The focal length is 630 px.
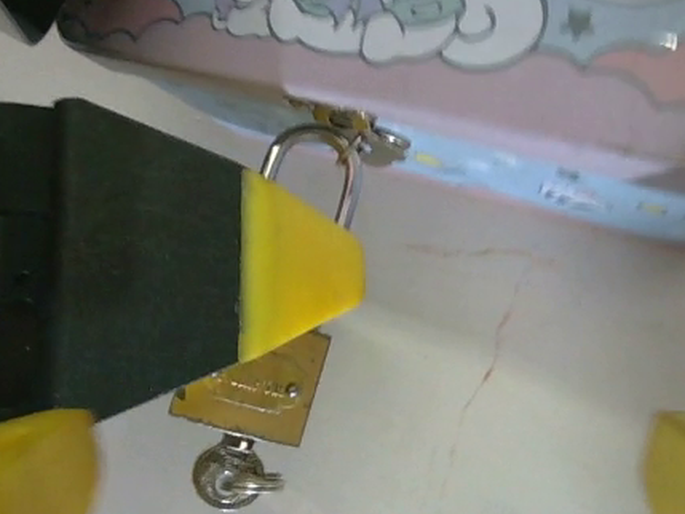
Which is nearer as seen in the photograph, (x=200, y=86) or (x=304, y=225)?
(x=304, y=225)

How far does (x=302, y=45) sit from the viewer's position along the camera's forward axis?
0.130 m

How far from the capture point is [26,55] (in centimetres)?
29.1

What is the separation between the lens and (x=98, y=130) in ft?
0.363

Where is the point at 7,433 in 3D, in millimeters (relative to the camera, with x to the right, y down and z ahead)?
(-44, 23, 85)

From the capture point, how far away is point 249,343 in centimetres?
11.7

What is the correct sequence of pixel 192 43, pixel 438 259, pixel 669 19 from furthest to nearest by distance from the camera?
pixel 438 259
pixel 192 43
pixel 669 19

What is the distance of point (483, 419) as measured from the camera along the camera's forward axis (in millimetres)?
175

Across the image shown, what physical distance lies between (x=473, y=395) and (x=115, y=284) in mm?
107

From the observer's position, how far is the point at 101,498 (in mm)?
227

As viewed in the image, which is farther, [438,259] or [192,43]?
[438,259]

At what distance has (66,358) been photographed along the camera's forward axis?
108 mm

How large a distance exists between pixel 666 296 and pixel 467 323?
53 mm

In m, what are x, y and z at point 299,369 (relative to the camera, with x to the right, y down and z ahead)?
(-0.010, 0.025, 0.145)

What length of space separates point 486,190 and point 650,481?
10.1 cm

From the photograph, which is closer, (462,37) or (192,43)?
(462,37)

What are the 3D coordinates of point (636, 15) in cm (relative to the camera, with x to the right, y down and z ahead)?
(5.0, -4.1, 10.3)

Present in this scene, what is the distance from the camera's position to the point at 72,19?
0.166 meters

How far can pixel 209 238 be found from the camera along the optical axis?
0.115m

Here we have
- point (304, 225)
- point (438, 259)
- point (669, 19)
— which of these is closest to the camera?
point (669, 19)

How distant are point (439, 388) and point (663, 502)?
0.303 ft

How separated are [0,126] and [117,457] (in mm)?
150
